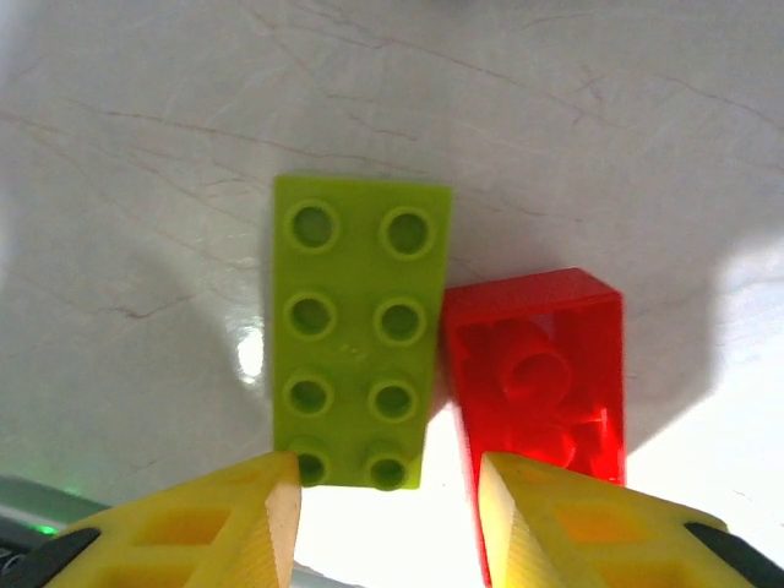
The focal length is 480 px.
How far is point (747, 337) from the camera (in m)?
0.113
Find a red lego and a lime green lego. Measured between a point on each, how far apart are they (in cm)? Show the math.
Red lego: pixel (534, 342), depth ≈ 9.1 cm
Lime green lego: pixel (360, 244), depth ≈ 8.7 cm
Gap in the image plane ≈ 3.8 cm
Depth gap = 9.1 - 8.7 = 0.4 cm
Distance = √(gap in the image plane² + depth gap²) = √(3.8² + 0.4²) = 3.8 cm
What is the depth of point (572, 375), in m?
0.095
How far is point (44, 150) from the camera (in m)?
0.098
